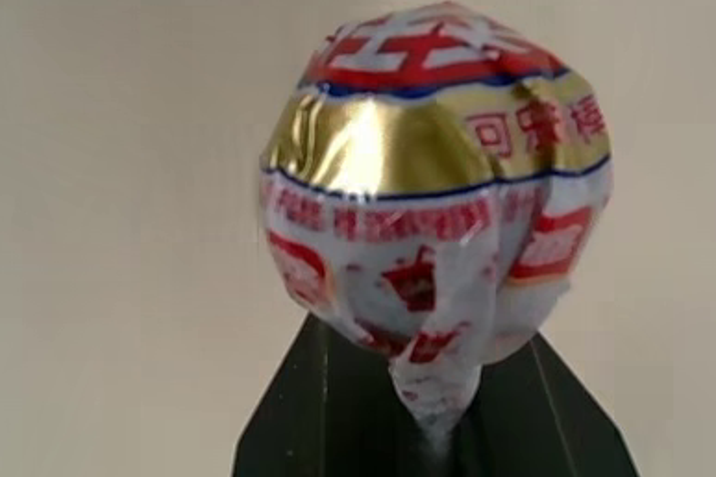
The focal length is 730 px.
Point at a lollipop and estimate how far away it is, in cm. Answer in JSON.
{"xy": [437, 183], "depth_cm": 5.6}
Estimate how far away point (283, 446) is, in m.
0.063
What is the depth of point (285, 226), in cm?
6.2
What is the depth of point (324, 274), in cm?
6.0
